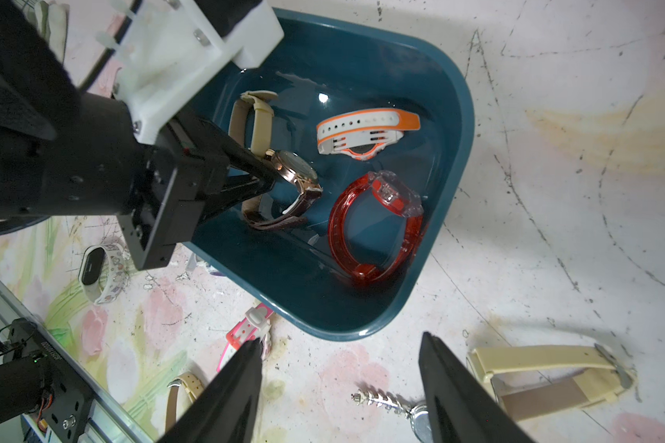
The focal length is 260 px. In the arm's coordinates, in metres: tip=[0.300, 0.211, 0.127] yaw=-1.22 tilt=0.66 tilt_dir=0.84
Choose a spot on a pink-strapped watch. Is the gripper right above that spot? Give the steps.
Pink-strapped watch: at (250, 327)
Spot straight below the gripper: (370, 317)
Gap right in the picture ≈ -0.107 m
Gap up in the picture ≈ -0.029 m
Picture right, in the arm's axes = (cos(yaw), sin(yaw)) = (cos(-1.22), sin(-1.22)) = (0.344, -0.939)
Picture up, in the arm's axes = (-sin(yaw), cos(yaw)) = (0.939, 0.344)
Move = gap right × picture right + gap up × picture up = -0.107 × (0.344, -0.939) + (-0.029) × (0.939, 0.344) = (-0.064, 0.090) m
Goal = tip + move = (0.300, 0.211) + (-0.064, 0.090) = (0.236, 0.301) m
Distance to move = √((-0.064)² + 0.090²) = 0.110 m
Lined up (within 0.02 m)? 0.110 ≥ 0.02, so no
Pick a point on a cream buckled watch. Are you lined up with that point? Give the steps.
Cream buckled watch: at (547, 376)
Spot straight below the gripper: (370, 317)
Gap right in the picture ≈ 0.097 m
Gap up in the picture ≈ -0.042 m
Picture right, in the arm's axes = (cos(yaw), sin(yaw)) = (cos(-1.22), sin(-1.22)) = (0.344, -0.939)
Picture up, in the arm's axes = (-sin(yaw), cos(yaw)) = (0.939, 0.344)
Move = gap right × picture right + gap up × picture up = 0.097 × (0.344, -0.939) + (-0.042) × (0.939, 0.344) = (-0.006, -0.106) m
Goal = tip + move = (0.300, 0.211) + (-0.006, -0.106) = (0.294, 0.105) m
Distance to move = √((-0.006)² + (-0.106)²) = 0.106 m
Lined up (within 0.02 m)? 0.106 ≥ 0.02, so no
